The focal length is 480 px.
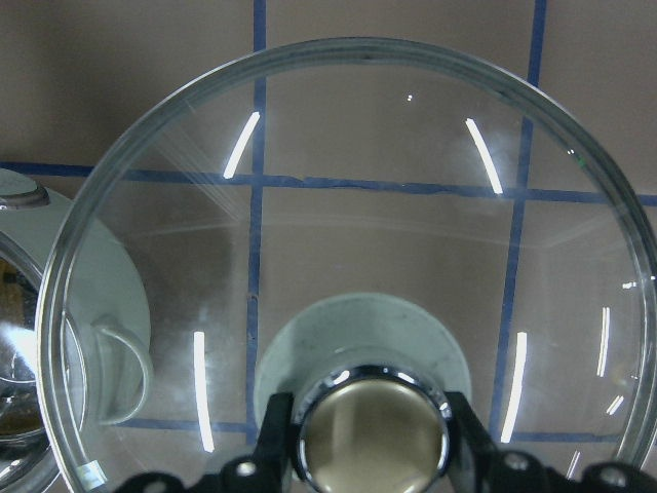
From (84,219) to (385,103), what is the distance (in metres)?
0.294

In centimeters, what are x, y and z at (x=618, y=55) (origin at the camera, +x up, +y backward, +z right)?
(16.4, -40.9, 24.8)

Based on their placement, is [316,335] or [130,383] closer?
[316,335]

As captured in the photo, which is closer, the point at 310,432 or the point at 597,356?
the point at 310,432

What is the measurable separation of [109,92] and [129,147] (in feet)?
0.898

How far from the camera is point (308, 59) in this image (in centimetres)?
16.7

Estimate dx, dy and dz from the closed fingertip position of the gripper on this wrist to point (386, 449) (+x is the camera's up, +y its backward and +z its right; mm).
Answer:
(4, 34, 3)

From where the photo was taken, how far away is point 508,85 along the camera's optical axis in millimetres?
171

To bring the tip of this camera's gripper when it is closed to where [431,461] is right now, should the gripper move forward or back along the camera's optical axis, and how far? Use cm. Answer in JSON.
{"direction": "back", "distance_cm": 3.4}

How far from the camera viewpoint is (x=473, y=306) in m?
0.445

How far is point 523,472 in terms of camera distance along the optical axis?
0.106 m

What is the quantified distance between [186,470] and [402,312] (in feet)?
1.050

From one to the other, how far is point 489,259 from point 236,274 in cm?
23.1

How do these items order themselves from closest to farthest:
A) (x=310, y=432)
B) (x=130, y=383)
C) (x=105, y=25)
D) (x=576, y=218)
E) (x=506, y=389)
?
1. (x=310, y=432)
2. (x=130, y=383)
3. (x=105, y=25)
4. (x=576, y=218)
5. (x=506, y=389)

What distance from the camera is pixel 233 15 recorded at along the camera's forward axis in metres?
0.396

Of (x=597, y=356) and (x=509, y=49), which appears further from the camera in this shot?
(x=597, y=356)

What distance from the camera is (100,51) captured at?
1.307ft

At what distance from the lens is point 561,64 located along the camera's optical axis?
409 mm

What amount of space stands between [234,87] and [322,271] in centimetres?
27.6

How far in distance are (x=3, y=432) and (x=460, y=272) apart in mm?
386

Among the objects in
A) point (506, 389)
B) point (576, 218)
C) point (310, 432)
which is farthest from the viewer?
point (506, 389)

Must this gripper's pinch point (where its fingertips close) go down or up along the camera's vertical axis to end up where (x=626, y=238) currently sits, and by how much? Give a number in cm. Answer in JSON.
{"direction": "up", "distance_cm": 6.1}

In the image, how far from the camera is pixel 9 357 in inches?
14.59

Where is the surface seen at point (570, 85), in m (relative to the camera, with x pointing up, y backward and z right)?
(0.139, -0.412, 0.207)

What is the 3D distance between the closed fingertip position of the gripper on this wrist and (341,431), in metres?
0.035

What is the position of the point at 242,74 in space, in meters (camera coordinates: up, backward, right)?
(0.062, -0.171, -0.031)

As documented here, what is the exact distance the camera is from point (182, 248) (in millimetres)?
428
